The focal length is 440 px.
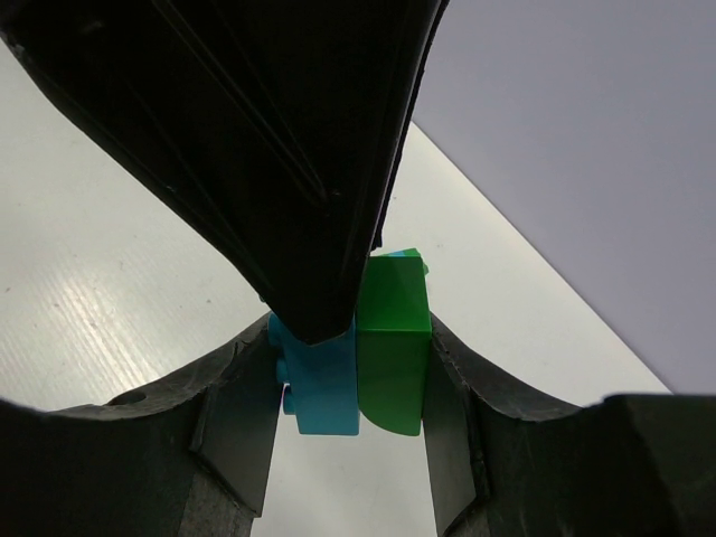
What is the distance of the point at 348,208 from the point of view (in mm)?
82

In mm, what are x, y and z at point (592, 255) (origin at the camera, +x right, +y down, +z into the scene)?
(291, -13, 564)

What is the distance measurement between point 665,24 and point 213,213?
0.513 meters

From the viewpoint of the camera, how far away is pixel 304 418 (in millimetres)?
132

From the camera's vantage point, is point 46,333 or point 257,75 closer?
point 257,75

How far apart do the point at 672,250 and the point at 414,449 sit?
14.75 inches

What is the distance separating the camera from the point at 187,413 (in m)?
0.069

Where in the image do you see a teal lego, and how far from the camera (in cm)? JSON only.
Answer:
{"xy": [324, 386], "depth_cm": 12.3}

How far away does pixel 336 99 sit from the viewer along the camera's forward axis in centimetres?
7.2

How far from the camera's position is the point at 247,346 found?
0.108 meters

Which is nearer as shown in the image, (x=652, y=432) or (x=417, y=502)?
(x=652, y=432)

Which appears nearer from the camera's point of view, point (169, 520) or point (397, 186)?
point (169, 520)

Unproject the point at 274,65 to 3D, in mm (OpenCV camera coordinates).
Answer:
(-15, -32, 69)

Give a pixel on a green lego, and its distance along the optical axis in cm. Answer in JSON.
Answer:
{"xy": [392, 336], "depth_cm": 11.0}

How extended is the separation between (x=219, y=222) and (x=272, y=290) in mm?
18

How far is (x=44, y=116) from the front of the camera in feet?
1.357

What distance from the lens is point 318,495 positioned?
1.092ft

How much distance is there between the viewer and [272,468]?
33.0cm
